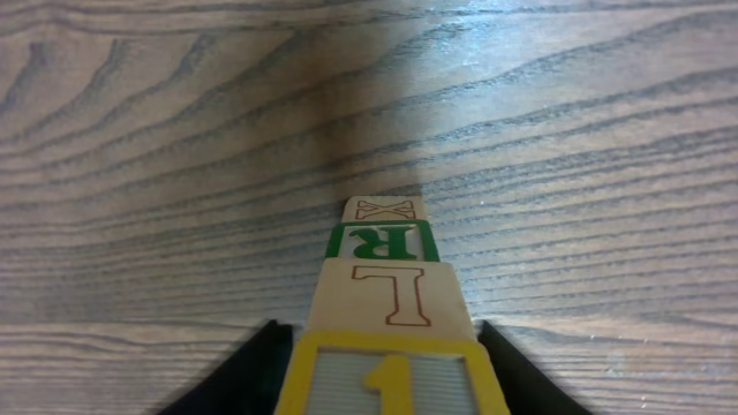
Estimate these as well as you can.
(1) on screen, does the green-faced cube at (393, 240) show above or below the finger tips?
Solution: The green-faced cube at (393, 240) appears above the finger tips in the picture.
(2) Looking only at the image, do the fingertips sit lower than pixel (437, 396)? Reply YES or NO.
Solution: NO.
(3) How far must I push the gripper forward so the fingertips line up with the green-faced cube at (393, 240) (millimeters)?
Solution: 17 mm more.
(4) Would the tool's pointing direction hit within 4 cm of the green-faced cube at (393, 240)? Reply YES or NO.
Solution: YES.
